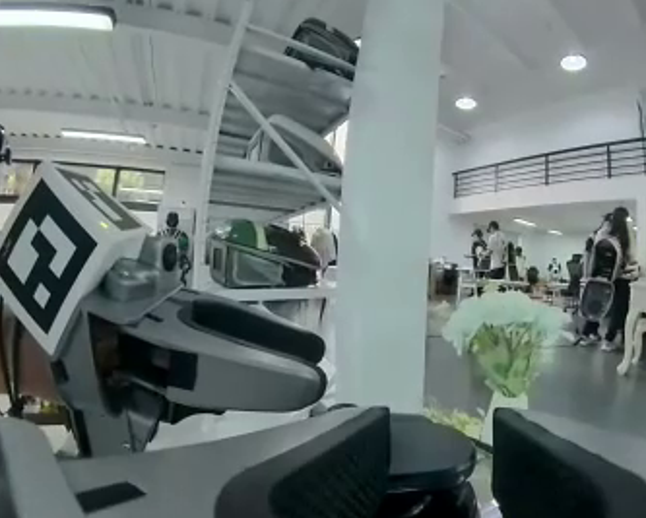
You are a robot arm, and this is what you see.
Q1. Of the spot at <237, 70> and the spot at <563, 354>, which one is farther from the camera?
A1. the spot at <563, 354>

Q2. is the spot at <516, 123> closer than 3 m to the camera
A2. no

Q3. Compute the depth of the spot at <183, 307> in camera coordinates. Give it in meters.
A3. around 0.19 m

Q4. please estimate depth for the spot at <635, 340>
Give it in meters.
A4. around 1.47 m

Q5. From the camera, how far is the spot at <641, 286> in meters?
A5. around 1.33 m

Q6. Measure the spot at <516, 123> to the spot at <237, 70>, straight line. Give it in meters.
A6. around 7.62 m

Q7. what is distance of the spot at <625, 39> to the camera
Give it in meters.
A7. around 2.95 m

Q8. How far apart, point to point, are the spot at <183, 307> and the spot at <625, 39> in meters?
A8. around 7.79 m

